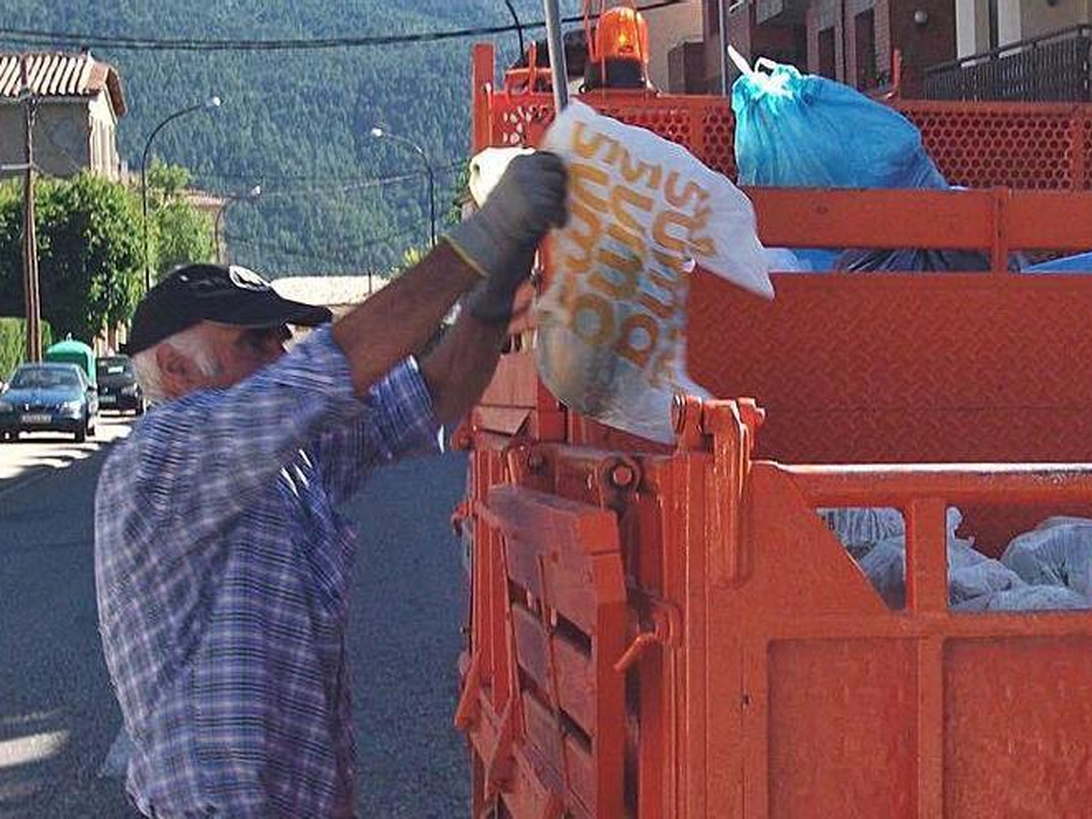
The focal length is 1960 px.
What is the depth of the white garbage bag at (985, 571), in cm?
312.7
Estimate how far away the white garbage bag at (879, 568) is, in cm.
332.4
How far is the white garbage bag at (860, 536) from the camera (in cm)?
366.8
